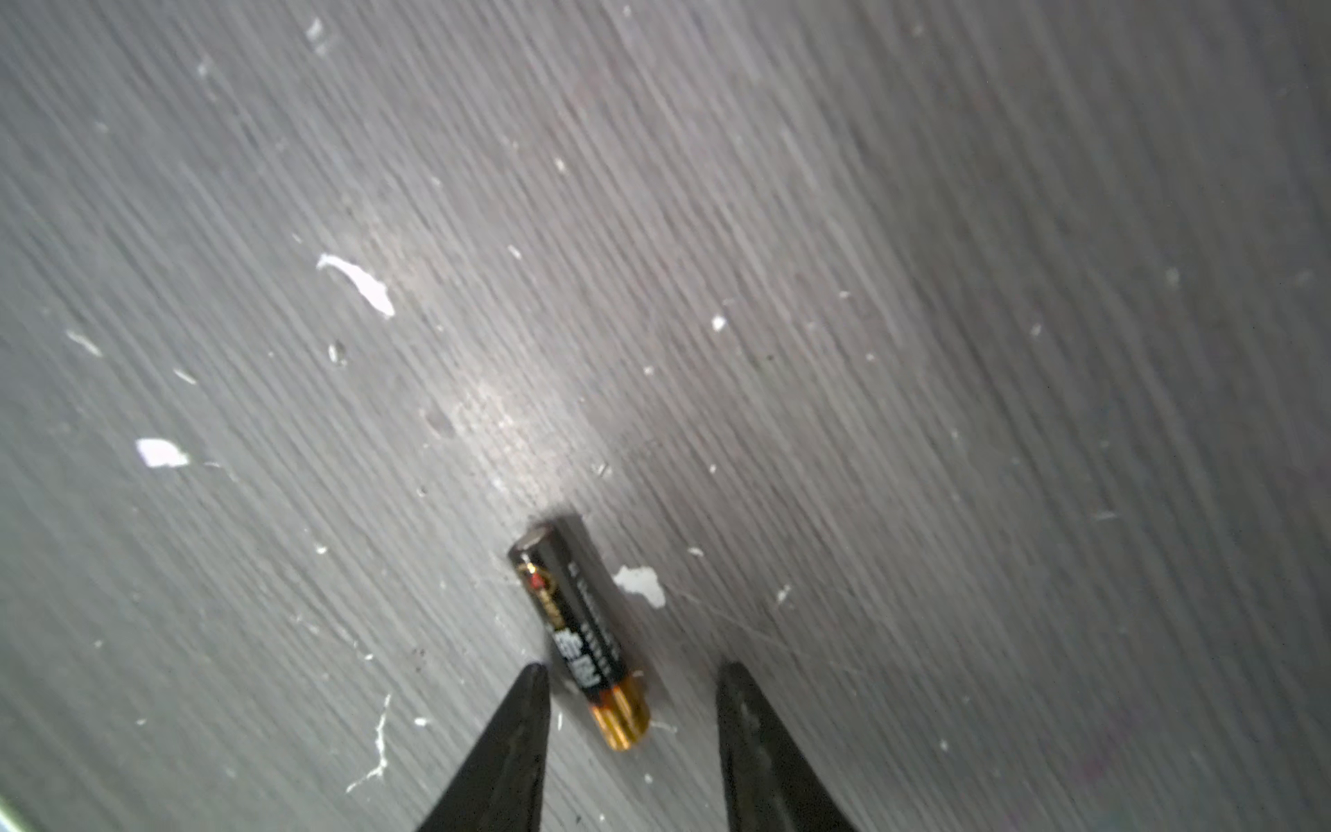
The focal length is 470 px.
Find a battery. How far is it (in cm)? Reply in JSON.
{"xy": [552, 576], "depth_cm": 8.5}
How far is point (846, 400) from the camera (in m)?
0.081
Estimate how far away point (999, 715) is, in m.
0.091
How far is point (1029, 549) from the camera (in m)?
0.083
